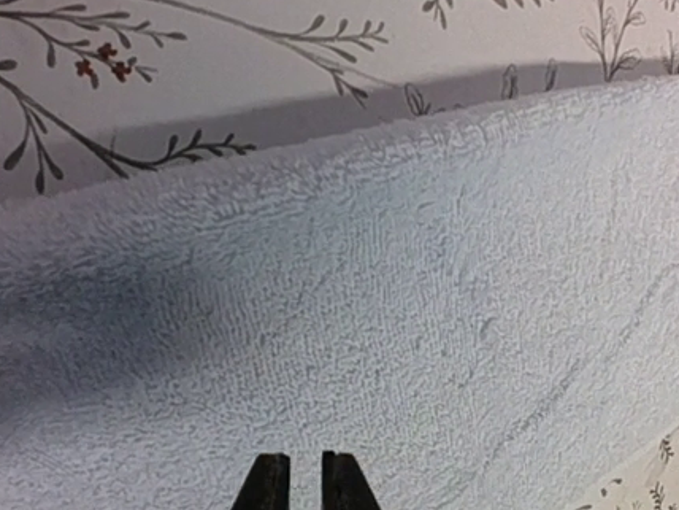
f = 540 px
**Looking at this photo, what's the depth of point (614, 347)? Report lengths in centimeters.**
19.4

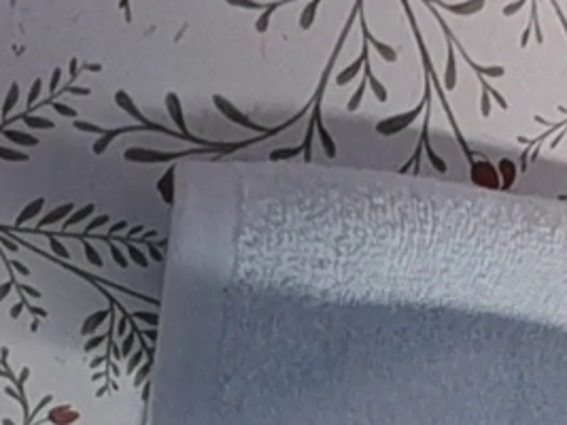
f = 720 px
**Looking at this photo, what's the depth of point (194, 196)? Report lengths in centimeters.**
15.4

